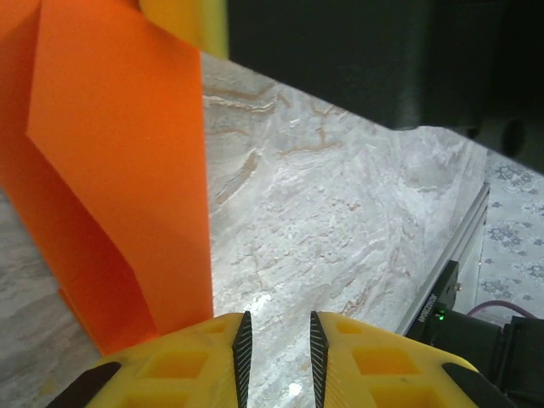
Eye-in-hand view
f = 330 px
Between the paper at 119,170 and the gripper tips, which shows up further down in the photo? the gripper tips
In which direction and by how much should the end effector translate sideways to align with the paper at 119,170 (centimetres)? 4.1 centimeters to the left
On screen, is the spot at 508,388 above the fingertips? no
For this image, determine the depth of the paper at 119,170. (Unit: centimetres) 8.3 centimeters
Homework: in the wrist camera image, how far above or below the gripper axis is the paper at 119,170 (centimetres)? 4.4 centimeters up
